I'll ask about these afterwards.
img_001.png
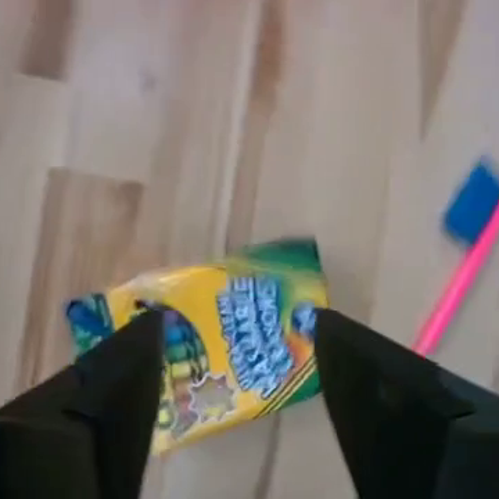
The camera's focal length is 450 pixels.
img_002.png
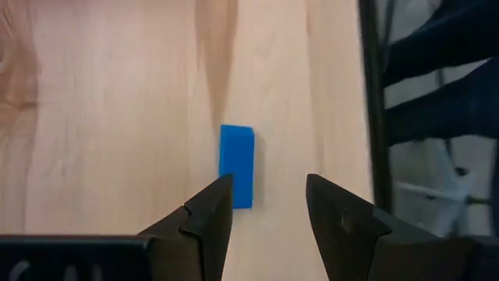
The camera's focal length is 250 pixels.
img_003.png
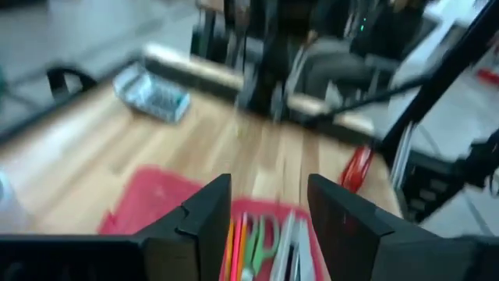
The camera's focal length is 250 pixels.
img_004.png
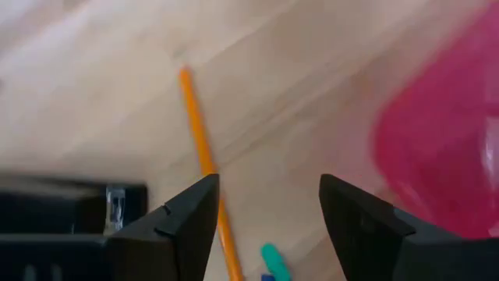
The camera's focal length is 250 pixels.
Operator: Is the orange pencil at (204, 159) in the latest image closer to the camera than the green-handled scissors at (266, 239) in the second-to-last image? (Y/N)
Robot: Y
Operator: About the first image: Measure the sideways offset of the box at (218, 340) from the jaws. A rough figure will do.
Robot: left: 5 millimetres
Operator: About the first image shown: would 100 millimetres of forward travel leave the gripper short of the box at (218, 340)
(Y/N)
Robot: N
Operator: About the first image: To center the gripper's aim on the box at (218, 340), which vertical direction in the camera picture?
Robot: down
